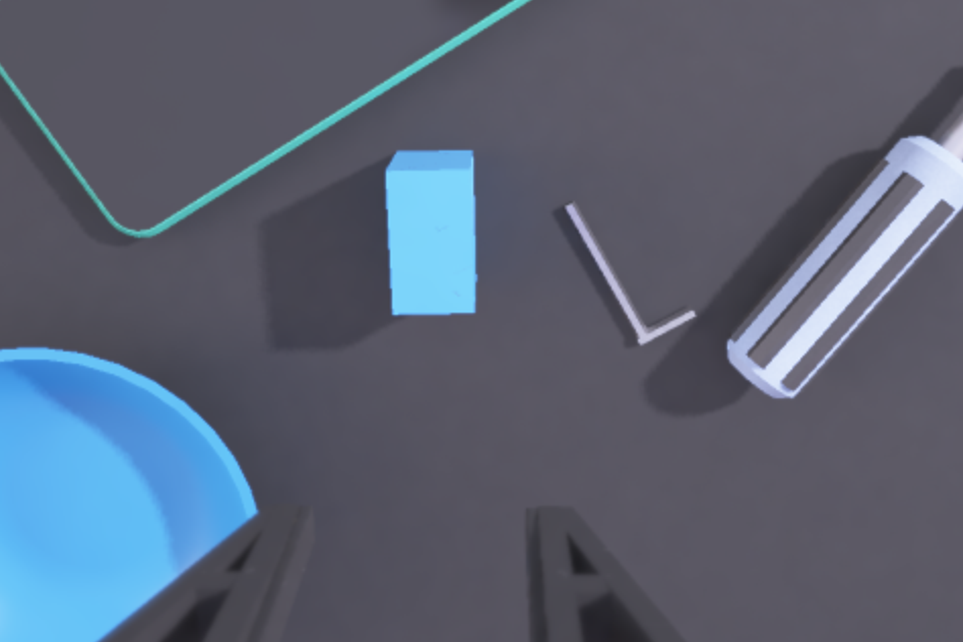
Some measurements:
* **the screwdriver side-to-side offset from the fingertips:** Right 10.2 cm
* **the bowl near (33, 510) ahead of fingertips along the approach axis:** 14.3 cm
* **lateral move to align with the hex key:** Right 4.3 cm
